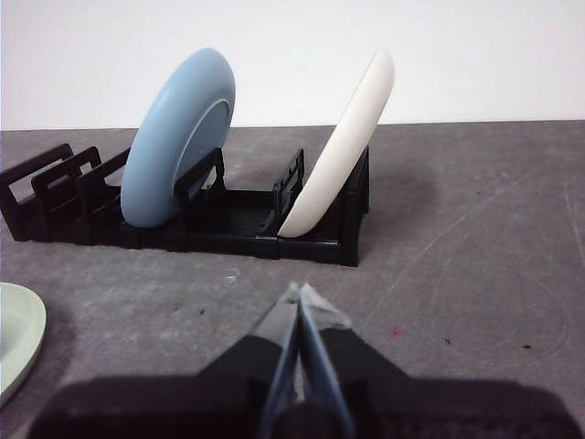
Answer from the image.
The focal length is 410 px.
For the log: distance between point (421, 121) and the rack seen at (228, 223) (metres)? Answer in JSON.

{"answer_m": 0.449}

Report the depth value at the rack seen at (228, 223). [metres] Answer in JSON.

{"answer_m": 0.468}

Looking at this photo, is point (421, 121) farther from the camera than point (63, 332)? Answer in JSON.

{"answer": true}

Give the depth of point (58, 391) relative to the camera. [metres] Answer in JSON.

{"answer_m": 0.288}

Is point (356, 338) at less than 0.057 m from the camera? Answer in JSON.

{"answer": false}

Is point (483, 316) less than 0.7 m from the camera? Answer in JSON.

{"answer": true}

